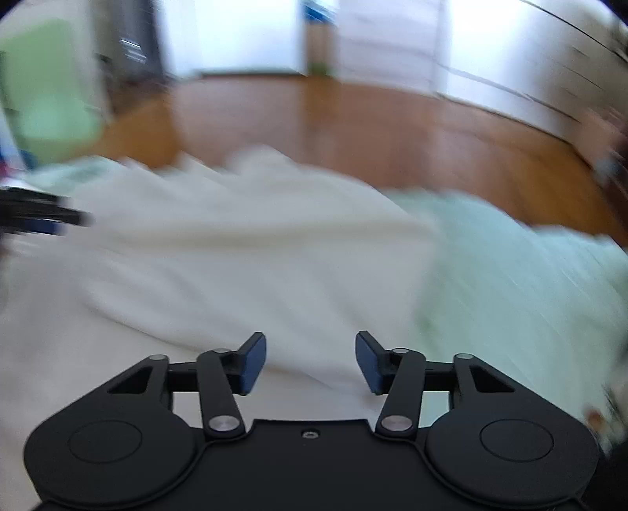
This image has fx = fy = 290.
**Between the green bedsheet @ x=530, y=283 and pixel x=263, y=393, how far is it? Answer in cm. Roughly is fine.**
33 centimeters.

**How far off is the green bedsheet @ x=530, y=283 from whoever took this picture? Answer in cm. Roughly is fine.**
29 centimeters.

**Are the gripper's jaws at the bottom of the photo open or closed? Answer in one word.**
Open

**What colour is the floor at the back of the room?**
Brown

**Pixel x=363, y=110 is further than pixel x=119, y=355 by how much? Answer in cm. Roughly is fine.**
52 centimeters.

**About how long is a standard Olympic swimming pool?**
50 metres

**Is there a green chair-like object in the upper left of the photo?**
Yes

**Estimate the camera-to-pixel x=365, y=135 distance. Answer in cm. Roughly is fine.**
64 centimeters.

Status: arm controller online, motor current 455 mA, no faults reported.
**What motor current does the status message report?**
The reported motor current is 455 mA.

